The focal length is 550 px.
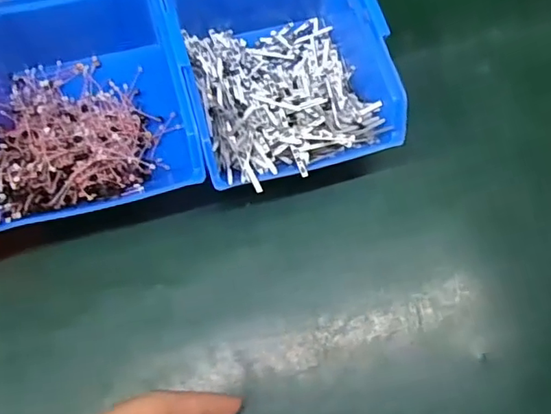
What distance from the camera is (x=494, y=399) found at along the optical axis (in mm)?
329

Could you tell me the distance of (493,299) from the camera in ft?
1.146

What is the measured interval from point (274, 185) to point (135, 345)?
0.432 feet

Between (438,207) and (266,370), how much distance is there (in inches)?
6.10

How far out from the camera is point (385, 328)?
0.339m

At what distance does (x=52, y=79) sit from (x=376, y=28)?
0.218 m

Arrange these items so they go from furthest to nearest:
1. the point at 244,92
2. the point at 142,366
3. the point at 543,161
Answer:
the point at 543,161, the point at 244,92, the point at 142,366

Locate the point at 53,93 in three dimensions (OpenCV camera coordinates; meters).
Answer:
(-0.148, -0.076, 0.366)

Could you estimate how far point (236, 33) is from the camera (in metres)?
0.397

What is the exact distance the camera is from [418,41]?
412mm

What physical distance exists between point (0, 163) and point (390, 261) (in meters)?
0.240

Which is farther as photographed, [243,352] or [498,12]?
[498,12]

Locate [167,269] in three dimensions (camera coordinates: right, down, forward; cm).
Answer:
(-6.5, 3.7, 32.8)

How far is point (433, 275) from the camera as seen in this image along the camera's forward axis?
1.156 ft

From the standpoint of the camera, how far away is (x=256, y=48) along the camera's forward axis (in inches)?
15.61

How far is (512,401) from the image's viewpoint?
1.082 ft

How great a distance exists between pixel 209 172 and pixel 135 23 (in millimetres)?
136

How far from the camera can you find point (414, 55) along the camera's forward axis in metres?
0.405

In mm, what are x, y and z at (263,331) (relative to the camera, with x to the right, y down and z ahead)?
(-7, 75, 333)

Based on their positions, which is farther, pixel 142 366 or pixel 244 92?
pixel 244 92

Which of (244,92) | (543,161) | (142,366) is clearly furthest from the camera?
(543,161)

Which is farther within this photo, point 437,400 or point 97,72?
point 97,72

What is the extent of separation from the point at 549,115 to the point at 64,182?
1.085ft
